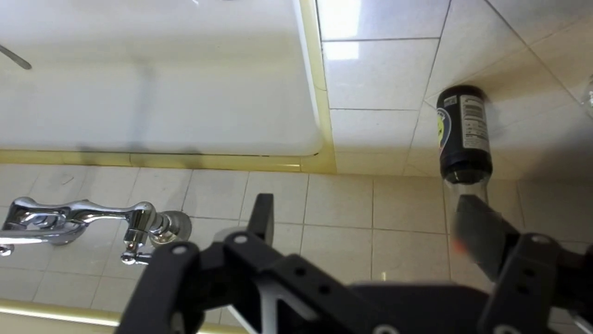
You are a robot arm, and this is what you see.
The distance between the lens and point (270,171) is 590 mm.
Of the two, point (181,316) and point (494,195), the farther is point (494,195).
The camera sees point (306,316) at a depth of 80 mm.
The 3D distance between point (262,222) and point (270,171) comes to 464 mm.
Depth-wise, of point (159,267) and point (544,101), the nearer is point (159,267).
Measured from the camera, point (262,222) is 128 mm away.
